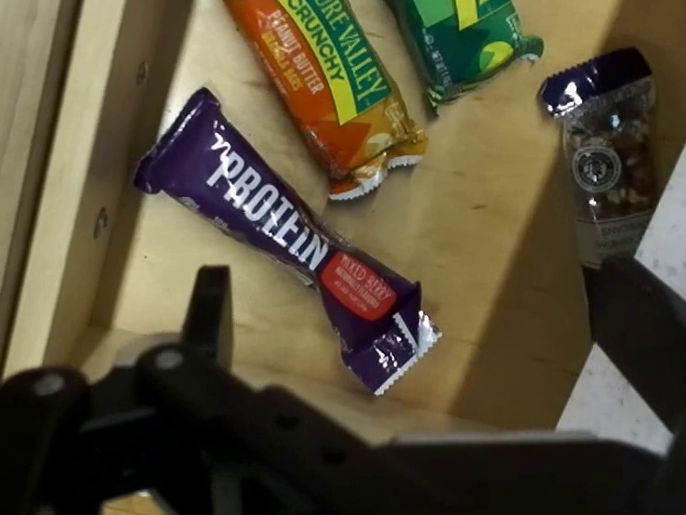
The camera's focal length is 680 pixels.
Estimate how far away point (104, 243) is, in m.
0.282
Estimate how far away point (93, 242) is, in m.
0.253
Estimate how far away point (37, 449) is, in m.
0.091
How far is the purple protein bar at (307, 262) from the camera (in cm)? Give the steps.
Real size ≈ 14.6 cm
Opposite edges: (165, 132), (416, 362)
Size in pixels = √((416 − 165)² + (362 − 132)²) = 340 px
Distance = focal length × real size / size in pixels = 680 × 14.6 / 340 = 29.2 cm
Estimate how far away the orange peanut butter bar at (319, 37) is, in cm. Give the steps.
Real size ≈ 4.0 cm
Opposite edges: (263, 67), (355, 19)
Size in pixels = √((355 − 263)² + (67 − 19)²) = 104 px
Distance = focal length × real size / size in pixels = 680 × 4.0 / 104 = 26.2 cm
